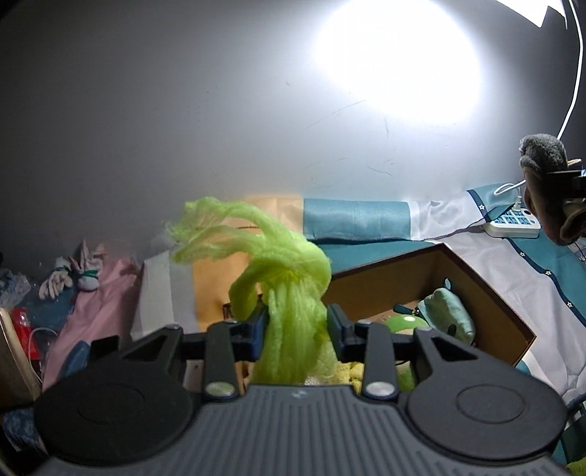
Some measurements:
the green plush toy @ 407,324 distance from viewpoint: 30cm
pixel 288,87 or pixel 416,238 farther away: pixel 416,238
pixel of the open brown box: 487,304
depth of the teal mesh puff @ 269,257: not in frame
